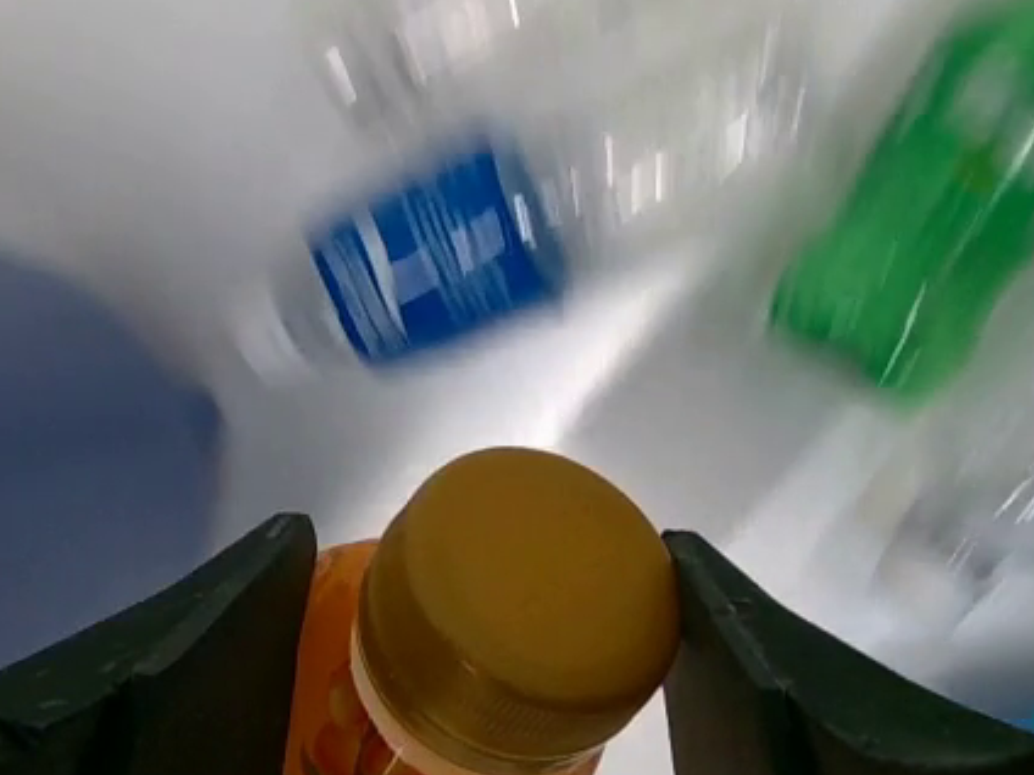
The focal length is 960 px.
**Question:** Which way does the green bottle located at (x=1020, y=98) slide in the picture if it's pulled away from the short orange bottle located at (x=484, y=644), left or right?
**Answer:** Right

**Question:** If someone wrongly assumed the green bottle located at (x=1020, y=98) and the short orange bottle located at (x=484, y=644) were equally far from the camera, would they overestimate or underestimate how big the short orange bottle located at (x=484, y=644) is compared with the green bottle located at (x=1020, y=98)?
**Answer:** Overestimate

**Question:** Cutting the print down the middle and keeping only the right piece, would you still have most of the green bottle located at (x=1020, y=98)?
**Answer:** Yes

